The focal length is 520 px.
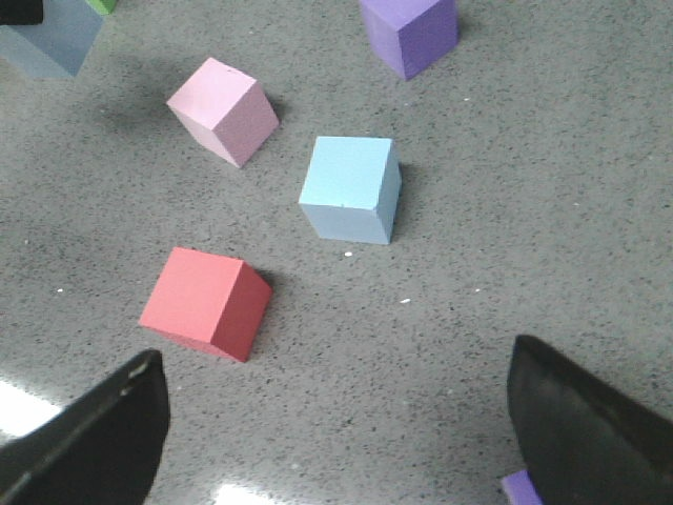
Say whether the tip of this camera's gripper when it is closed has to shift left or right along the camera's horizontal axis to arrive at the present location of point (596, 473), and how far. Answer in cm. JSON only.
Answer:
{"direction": "right", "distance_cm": 3.9}

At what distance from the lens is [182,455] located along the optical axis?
1.245ft

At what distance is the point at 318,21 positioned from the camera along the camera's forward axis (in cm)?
54.7

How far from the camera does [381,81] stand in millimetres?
490

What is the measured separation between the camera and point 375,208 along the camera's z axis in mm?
361

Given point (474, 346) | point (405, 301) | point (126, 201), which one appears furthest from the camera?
point (126, 201)

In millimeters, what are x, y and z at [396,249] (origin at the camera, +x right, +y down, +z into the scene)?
(50, 8, 409)

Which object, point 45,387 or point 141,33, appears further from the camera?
point 141,33

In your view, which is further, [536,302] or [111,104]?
[111,104]

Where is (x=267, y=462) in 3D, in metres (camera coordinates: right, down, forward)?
(-0.046, 0.154, 0.363)

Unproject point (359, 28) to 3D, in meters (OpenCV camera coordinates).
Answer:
(0.026, -0.214, 0.527)

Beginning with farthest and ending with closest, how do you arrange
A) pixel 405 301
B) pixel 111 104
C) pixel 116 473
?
pixel 111 104
pixel 405 301
pixel 116 473

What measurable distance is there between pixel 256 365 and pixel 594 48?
0.386 metres

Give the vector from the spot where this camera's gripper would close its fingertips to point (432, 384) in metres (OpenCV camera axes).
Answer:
(0.065, 0.067, 0.241)

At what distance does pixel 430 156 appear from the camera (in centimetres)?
44.0

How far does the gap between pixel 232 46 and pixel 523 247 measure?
14.75 inches

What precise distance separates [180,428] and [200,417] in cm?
1.7

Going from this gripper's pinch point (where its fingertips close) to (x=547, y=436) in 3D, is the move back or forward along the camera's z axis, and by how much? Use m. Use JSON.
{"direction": "back", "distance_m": 0.018}

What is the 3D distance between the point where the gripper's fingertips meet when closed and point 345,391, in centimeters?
26.5

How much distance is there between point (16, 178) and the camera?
55.6 centimetres

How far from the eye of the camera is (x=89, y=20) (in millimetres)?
443

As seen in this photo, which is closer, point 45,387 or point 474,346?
point 474,346

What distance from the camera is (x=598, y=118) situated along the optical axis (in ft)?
1.366

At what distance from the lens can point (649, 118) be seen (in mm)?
406

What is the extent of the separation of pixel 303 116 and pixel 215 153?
92mm

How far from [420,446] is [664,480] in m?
0.297

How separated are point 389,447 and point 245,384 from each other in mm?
116
